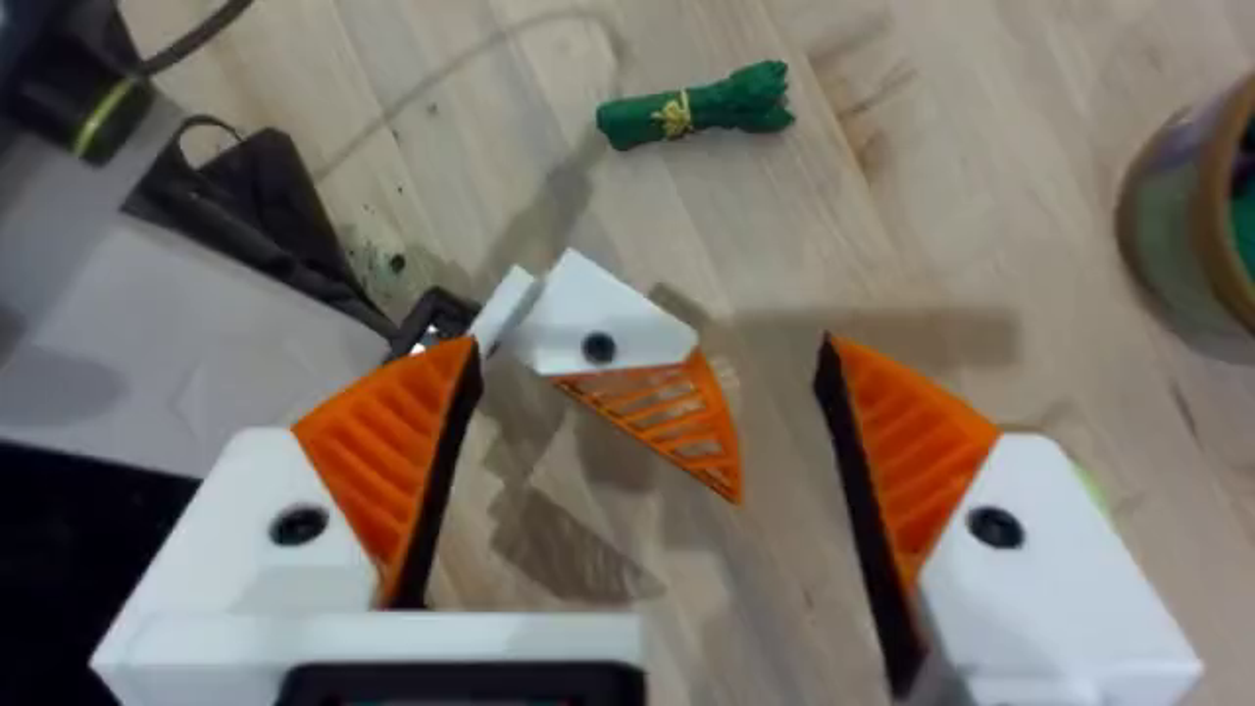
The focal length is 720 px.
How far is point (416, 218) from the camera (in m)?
0.431
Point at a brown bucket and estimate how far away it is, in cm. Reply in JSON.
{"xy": [1197, 216], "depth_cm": 27.9}
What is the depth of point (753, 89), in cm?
36.2
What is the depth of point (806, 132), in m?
0.386
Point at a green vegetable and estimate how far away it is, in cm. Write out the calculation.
Position in the image: (697, 104)
Edge pixels: (597, 117), (786, 94)
Size in the image = √((786 − 597)² + (117 − 94)²) = 190 px
Real size ≈ 9.9 cm
Depth = focal length × real size ÷ size in the image = 720 × 9.9 ÷ 190 = 37.5 cm
